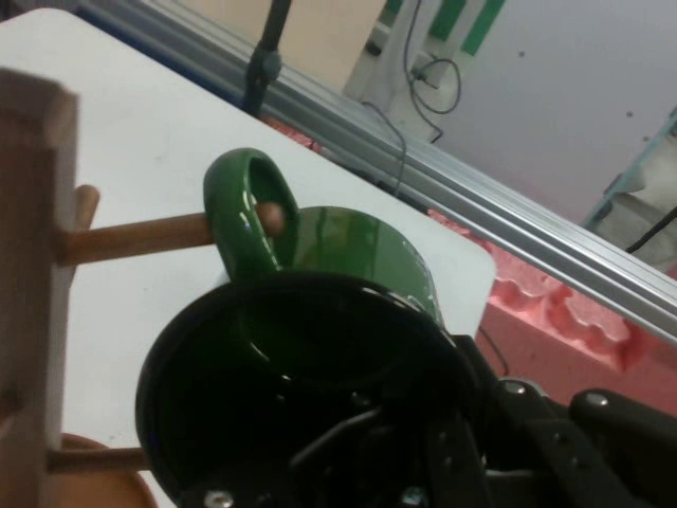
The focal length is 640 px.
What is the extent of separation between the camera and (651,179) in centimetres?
229.1

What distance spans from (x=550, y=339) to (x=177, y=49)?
28.84 inches

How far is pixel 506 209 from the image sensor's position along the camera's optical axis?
0.878 m

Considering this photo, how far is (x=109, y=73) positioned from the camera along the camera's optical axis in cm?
69.1

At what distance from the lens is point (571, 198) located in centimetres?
105.4

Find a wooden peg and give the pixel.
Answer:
(139, 236)

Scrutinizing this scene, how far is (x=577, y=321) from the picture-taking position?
104.7cm

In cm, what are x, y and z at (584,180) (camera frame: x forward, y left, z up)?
(103.2, -39.3, 11.7)

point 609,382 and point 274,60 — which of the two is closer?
point 274,60

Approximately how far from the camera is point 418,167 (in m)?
0.904

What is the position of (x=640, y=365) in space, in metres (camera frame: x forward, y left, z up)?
(1.029, -0.480, -0.179)

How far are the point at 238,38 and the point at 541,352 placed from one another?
27.43 inches

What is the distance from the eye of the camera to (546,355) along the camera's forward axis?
3.550 ft

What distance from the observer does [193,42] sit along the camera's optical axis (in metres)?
0.881

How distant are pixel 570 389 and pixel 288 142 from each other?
696mm

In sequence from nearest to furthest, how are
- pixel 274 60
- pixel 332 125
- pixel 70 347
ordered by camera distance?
pixel 70 347 < pixel 274 60 < pixel 332 125

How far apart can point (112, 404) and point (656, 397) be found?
0.926 metres

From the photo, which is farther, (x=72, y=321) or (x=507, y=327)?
(x=507, y=327)
